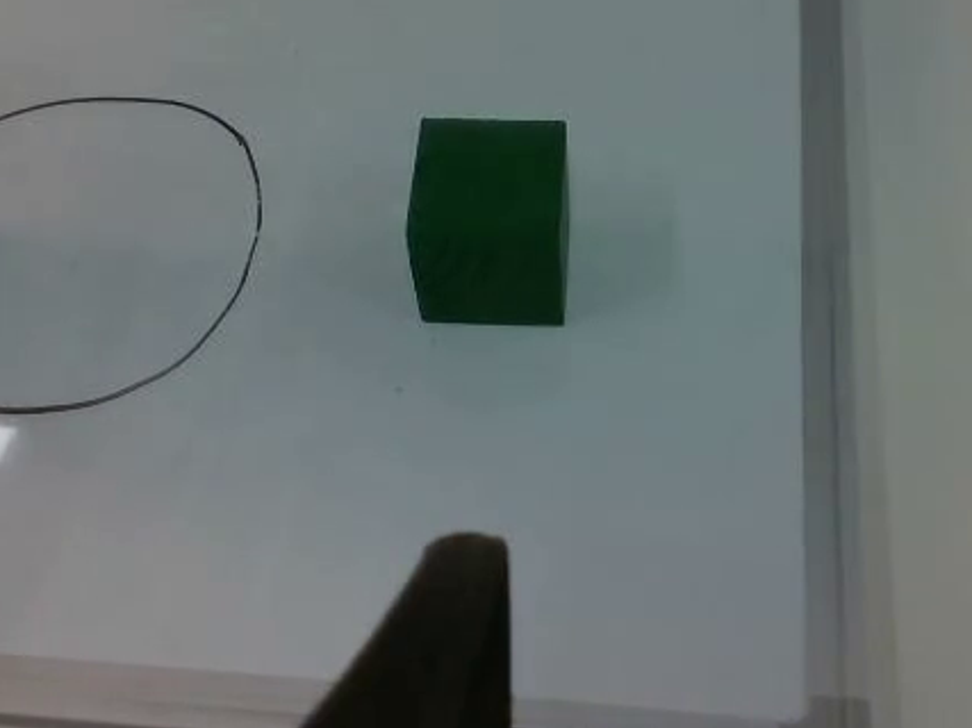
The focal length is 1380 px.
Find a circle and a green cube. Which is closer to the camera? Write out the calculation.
Circle: at (251, 219), depth ≈ 50.3 cm
Green cube: at (492, 221), depth ≈ 42.9 cm
Depths: 42.9 < 50.3
Closer: green cube
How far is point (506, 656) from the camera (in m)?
0.109
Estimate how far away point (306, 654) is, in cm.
39.7
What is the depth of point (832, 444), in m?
0.435
